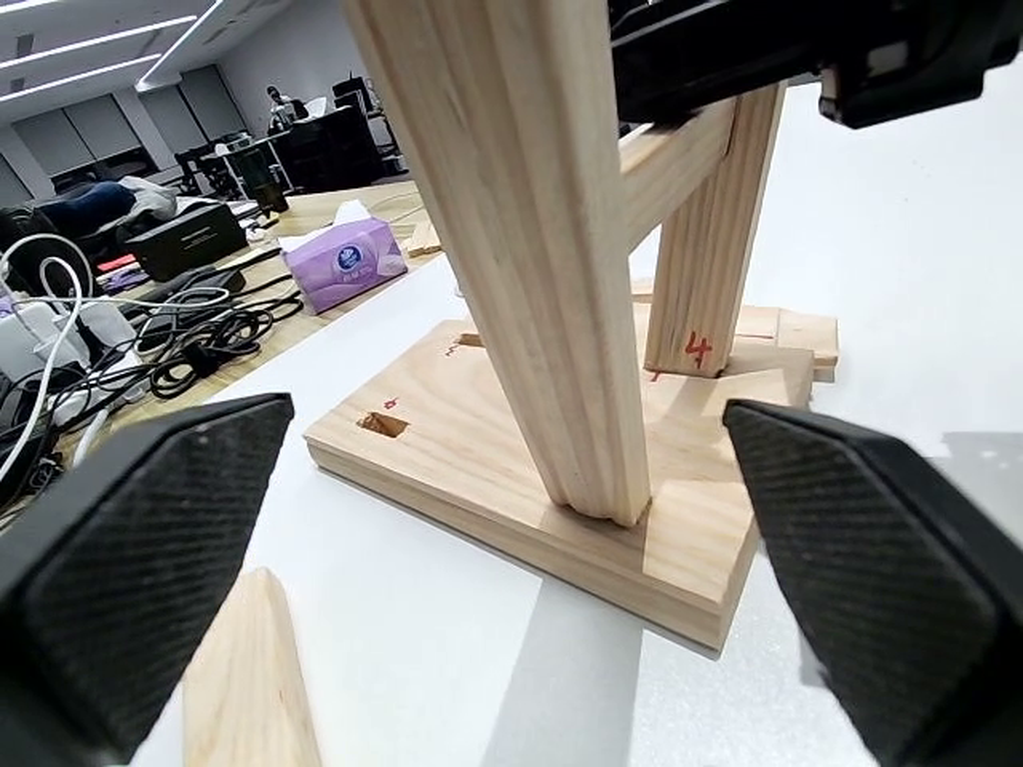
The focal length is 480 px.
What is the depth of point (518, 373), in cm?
11.6
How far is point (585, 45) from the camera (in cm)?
6.7
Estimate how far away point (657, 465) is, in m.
0.159
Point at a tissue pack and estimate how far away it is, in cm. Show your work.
Pixel: (354, 256)
Edges: (298, 283), (392, 237)
Size in the image = √((392 - 298)² + (283 - 237)²) = 105 px
True size ≈ 11.5 cm
Distance = focal length · true size / size in the image = 480 · 11.5 / 105 = 52.6 cm
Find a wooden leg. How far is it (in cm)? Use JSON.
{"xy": [496, 87], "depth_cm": 7.0}
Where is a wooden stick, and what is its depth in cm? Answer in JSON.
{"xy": [665, 160], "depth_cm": 11.8}
